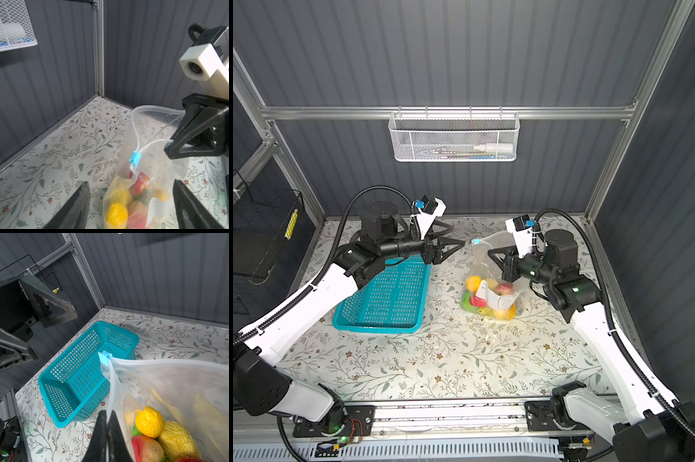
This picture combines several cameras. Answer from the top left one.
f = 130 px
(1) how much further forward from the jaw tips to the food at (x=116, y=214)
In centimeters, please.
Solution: 9.8 centimeters
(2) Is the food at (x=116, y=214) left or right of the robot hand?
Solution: left
